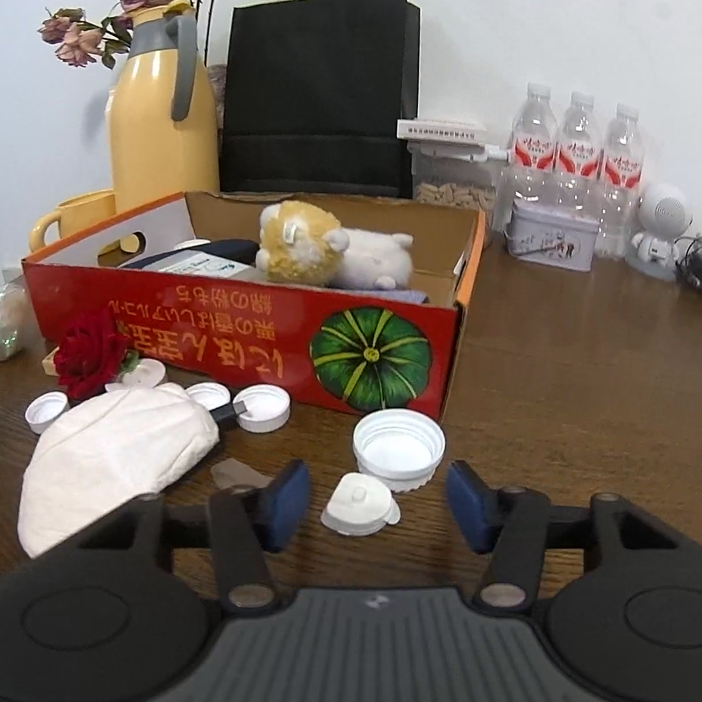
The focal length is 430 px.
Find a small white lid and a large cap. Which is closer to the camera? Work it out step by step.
Small white lid: pixel (359, 504), depth ≈ 16.7 cm
Large cap: pixel (399, 450), depth ≈ 18.9 cm
Compare the depths: 16.7 < 18.9
Closer: small white lid
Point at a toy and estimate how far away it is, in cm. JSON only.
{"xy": [321, 249], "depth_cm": 25.2}
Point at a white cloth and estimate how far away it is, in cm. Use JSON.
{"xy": [113, 460], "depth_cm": 16.5}
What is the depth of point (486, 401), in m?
0.24
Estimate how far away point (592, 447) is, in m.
0.21
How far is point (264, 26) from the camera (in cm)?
42.2
